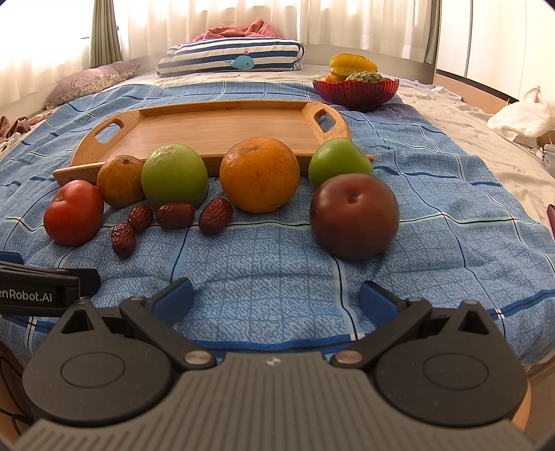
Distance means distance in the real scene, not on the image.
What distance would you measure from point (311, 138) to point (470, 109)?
89.7 cm

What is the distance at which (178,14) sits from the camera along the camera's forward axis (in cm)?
122.8

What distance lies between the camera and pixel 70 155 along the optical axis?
12.60 inches

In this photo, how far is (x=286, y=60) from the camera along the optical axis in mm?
1007

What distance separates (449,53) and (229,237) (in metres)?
1.654

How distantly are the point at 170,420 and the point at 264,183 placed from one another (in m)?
0.169

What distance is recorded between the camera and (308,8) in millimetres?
1221

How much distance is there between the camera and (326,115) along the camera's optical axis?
1.318ft

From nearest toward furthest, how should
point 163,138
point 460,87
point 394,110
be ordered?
point 163,138
point 394,110
point 460,87

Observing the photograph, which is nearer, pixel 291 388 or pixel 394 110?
pixel 291 388

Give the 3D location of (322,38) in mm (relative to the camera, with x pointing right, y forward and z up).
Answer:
(308, 1352, 1177)

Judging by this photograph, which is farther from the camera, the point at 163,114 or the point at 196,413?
the point at 163,114

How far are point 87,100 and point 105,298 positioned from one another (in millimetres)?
801

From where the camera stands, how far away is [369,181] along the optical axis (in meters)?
0.166

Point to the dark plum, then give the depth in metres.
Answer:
(353, 216), 0.157 metres

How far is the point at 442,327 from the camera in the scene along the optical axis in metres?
0.070

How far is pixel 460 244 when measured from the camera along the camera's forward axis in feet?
0.553

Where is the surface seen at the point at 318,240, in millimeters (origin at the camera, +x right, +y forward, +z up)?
(30, 177, -14)
